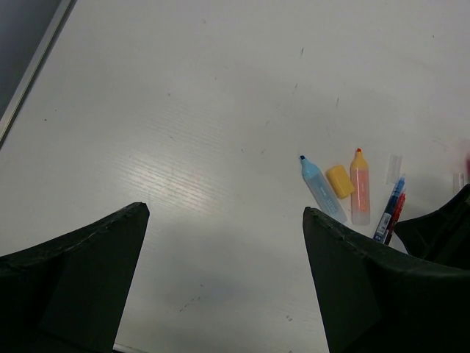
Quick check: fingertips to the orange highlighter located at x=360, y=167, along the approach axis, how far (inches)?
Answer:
7.0
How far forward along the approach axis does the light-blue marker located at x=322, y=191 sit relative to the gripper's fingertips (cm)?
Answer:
14.3
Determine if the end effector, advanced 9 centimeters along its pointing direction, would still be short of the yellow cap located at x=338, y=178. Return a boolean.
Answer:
True
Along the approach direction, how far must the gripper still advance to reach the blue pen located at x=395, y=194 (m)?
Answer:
0.158
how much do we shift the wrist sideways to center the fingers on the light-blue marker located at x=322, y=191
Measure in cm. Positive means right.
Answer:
11.7
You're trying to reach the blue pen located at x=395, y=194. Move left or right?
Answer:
right
